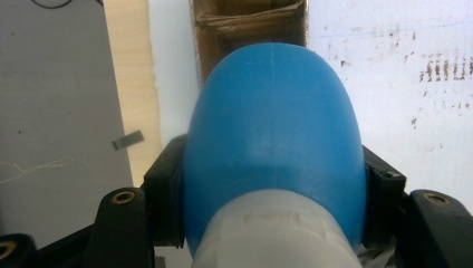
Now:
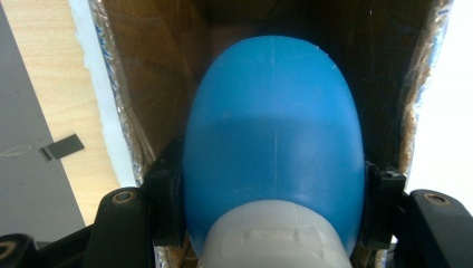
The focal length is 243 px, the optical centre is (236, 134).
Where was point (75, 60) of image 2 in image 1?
[148, 83]
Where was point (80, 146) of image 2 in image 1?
[141, 139]
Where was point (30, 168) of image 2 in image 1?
[69, 178]
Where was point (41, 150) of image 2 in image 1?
[113, 142]
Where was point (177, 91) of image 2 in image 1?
hidden
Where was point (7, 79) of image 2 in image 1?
[63, 103]
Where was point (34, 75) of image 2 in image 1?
[120, 92]
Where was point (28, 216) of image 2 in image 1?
[60, 223]
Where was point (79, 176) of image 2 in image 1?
[138, 161]
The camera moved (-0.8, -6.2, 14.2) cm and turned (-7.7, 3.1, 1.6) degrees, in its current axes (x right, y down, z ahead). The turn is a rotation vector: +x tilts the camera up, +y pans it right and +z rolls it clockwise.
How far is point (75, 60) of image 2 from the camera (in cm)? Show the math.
In image 1: (148, 83)
Lens distortion: small
Corrected for the turn = (148, 83) rotated by (7.7, -3.1, -1.6) degrees = (127, 49)
Shift in x = 127 - 75 = 52 px
Pixels from centre = 127 - 236 = -109 px
Depth = (focal length * move right - pixels from centre * move ahead) / shift = (243 * (-0.8) - (-109) * 14.2) / 52 = (-194.4 - (-1547.8)) / 52 = 1353.4 / 52 = 26.0 cm
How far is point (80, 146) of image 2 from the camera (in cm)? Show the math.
In image 1: (141, 139)
Lens distortion: small
Corrected for the turn = (141, 139) rotated by (7.7, -3.1, -1.6) degrees = (125, 109)
Shift in x = 125 - 80 = 45 px
Pixels from centre = 125 - 236 = -111 px
Depth = (focal length * move right - pixels from centre * move ahead) / shift = (243 * (-0.8) - (-111) * 14.2) / 45 = (-194.4 - (-1576.2)) / 45 = 1381.8 / 45 = 30.7 cm
